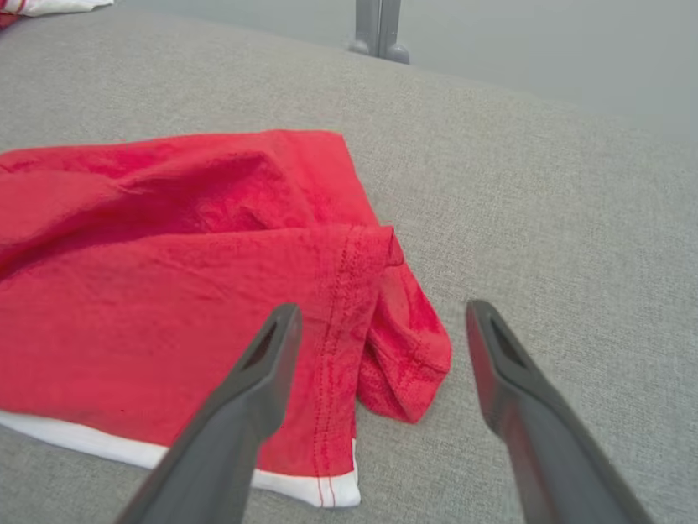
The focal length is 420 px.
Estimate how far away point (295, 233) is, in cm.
18.2
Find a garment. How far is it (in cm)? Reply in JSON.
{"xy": [124, 273], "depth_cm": 19.4}
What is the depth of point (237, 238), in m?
0.185
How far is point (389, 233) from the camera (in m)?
0.179
